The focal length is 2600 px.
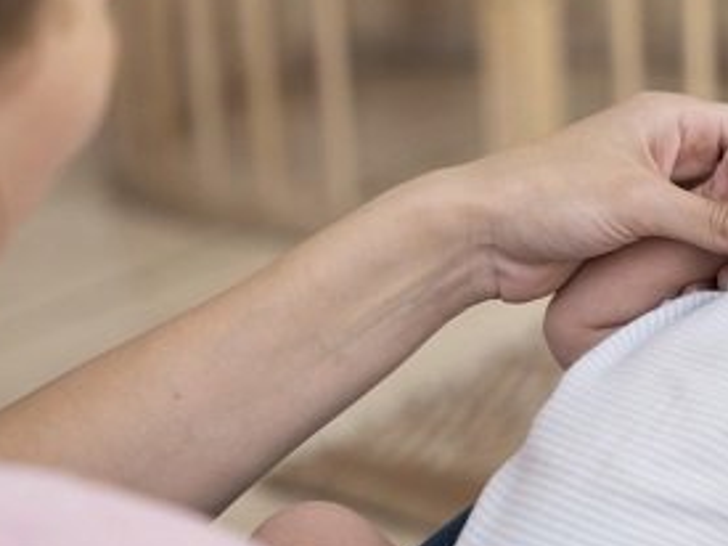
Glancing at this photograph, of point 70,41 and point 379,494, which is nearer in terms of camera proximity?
point 70,41

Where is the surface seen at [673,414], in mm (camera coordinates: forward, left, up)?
(1512, -180, -83)

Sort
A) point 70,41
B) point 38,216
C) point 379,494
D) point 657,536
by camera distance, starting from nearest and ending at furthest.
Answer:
1. point 70,41
2. point 657,536
3. point 379,494
4. point 38,216

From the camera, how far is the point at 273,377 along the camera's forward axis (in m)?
1.49

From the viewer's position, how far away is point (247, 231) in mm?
3608

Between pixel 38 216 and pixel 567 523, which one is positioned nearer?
pixel 567 523

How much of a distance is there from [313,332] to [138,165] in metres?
2.31

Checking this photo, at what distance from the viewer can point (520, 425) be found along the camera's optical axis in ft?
9.31

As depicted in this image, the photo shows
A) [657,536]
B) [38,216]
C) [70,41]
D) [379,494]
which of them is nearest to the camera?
[70,41]

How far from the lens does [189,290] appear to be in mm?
3385

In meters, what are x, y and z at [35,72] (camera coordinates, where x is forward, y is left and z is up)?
(0.90, 0.11, 0.07)

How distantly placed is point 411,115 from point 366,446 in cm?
124

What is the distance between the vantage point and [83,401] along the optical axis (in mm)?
1435

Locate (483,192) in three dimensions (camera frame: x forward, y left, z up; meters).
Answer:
(1.55, -0.07, 0.05)

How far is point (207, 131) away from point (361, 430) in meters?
0.89

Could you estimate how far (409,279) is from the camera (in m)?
1.54

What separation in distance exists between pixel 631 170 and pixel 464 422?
4.38 ft

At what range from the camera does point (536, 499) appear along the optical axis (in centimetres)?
150

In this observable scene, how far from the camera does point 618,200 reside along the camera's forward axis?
1545mm

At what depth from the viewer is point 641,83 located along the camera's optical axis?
3952 mm

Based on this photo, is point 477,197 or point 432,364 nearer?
point 477,197

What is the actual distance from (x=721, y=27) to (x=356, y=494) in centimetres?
184

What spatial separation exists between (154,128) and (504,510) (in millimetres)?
2304
